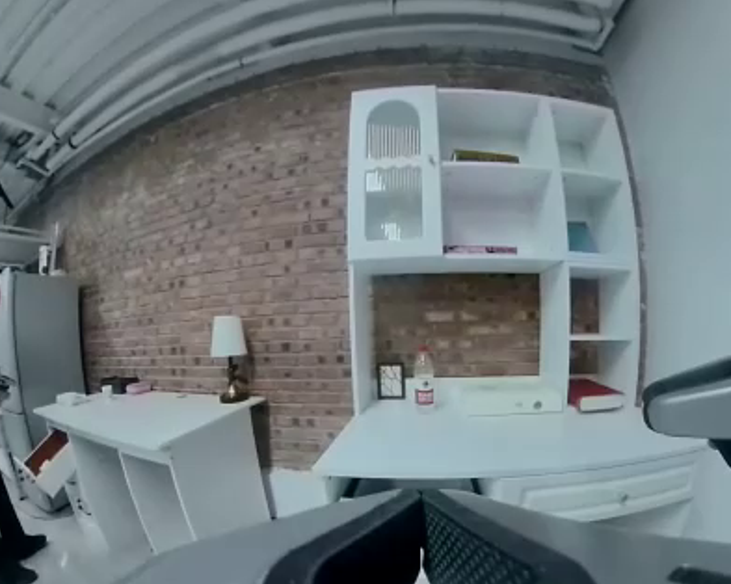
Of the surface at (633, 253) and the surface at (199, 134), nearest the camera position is the surface at (633, 253).
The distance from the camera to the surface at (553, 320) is 33.6 in.
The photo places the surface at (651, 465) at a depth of 13.8 in.
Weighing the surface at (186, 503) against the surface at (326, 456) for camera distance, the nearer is the surface at (326, 456).
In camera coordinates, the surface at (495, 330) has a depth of 42.7 in.
